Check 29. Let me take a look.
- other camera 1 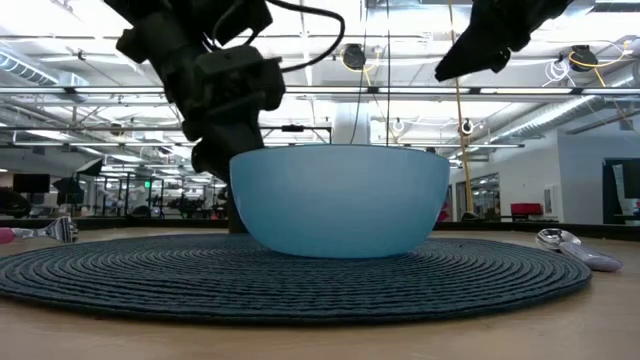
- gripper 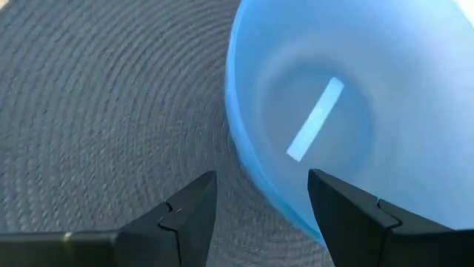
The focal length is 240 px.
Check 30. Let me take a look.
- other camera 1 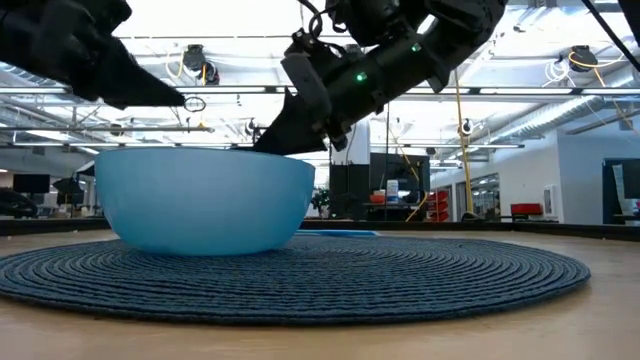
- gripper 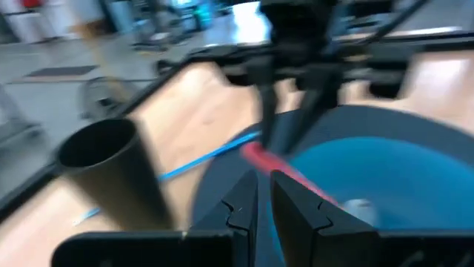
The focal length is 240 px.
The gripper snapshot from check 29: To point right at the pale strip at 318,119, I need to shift 1.9 inches to the right and 0.2 inches up.
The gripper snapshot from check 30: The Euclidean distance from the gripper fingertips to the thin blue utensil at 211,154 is 10.1 inches.
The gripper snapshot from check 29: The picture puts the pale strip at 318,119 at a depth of 7.0 inches.
